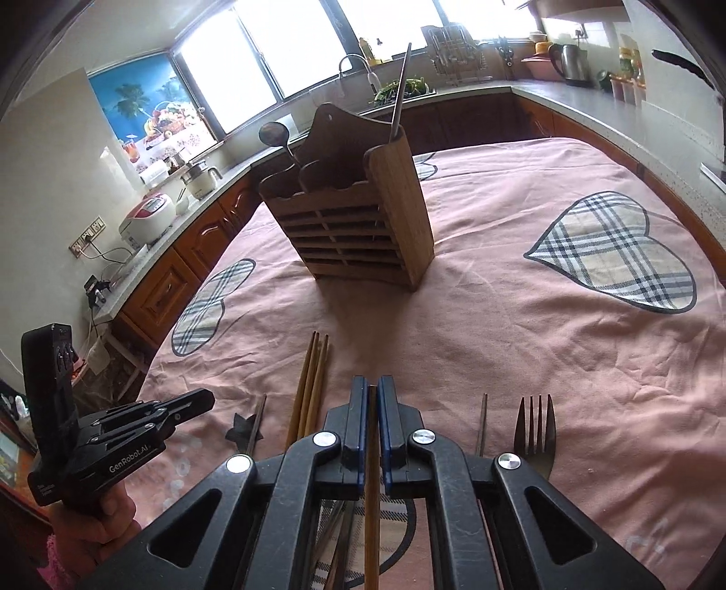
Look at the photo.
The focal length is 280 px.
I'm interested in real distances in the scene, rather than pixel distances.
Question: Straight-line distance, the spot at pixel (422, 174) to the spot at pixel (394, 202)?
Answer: Approximately 28.9cm.

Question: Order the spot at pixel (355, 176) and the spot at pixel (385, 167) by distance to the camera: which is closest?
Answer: The spot at pixel (385, 167).

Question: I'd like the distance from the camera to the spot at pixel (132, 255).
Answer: Approximately 100.7cm.

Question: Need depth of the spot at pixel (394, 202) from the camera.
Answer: Approximately 21.3cm.

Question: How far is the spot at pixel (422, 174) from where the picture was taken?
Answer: Approximately 44.5cm.

